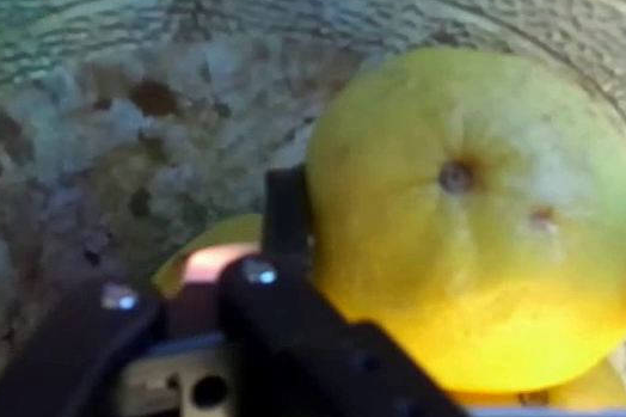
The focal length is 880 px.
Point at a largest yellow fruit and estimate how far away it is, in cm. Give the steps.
Position in the image: (483, 208)
Opposite edges: (481, 51), (481, 391)
Apparent size = 391 − 51 = 340 px
Actual size ≈ 5.7 cm
Depth = focal length × actual size ÷ apparent size = 880 × 5.7 ÷ 340 = 14.8 cm
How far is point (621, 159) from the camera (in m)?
0.150
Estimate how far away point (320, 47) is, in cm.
20.7
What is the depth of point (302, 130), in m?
0.213
